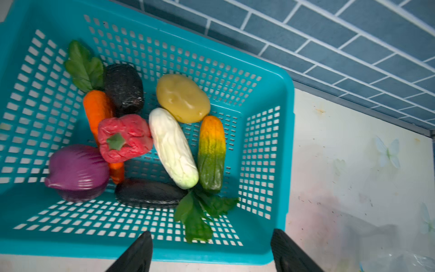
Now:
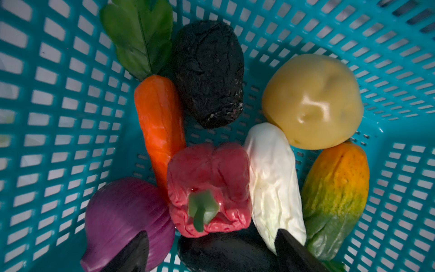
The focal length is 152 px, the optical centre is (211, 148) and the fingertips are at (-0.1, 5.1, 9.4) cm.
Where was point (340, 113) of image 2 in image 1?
[186, 96]
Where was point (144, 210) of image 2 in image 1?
[87, 155]
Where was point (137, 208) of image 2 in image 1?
[82, 153]
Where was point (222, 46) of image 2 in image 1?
[123, 72]
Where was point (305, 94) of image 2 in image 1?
[166, 89]
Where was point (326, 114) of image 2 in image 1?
[179, 97]
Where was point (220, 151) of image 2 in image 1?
[124, 116]
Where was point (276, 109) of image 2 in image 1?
[160, 100]
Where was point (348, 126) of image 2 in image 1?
[197, 103]
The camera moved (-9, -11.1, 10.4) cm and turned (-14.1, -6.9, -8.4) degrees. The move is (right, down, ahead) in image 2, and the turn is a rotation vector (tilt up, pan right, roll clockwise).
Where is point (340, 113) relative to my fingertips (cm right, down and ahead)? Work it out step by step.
Match in image 1: (186, 96)
Lens distortion: small
Corrected for the turn = (186, 96) rotated by (14.1, 6.9, 8.4) degrees = (214, 48)
Parallax in x = 214 - 340 = -126 px
Pixels from centre = 214 - 211 = 3 px
Depth = (focal length * move right - pixels from centre * move ahead) / parallax = (152 * (-9) - 3 * 10.4) / (-126) = (-1368 - 31.2) / (-126) = -1399.2 / (-126) = 11.1 cm
Right of the camera ≈ 9.4 cm
Down from the camera ≈ -2.4 cm
Offset = (right, down, depth) - fingertips = (9.4, -2.4, 11.1) - (-0.1, 5.1, 9.4) = (9.5, -7.5, 1.7) cm
Is that point where the fingertips would close? no
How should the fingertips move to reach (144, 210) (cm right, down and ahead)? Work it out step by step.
Match in image 1: (87, 155)
Lens distortion: small
Corrected for the turn = (87, 155) rotated by (14.1, 6.9, 8.4) degrees = (114, 102)
Parallax in y = 102 - 210 = -108 px
Pixels from centre = 102 - 148 = -46 px
Depth = (focal length * move down - pixels from centre * move ahead) / parallax = (152 * (-11.1) - (-46) * 10.4) / (-108) = (-1687.2 - (-478.4)) / (-108) = -1208.8 / (-108) = 11.2 cm
Right of the camera ≈ -4.9 cm
Down from the camera ≈ 4.2 cm
Offset = (right, down, depth) - fingertips = (-4.9, 4.2, 11.2) - (-0.1, 5.1, 9.4) = (-4.8, -0.9, 1.8) cm
Is that point where the fingertips would close? no
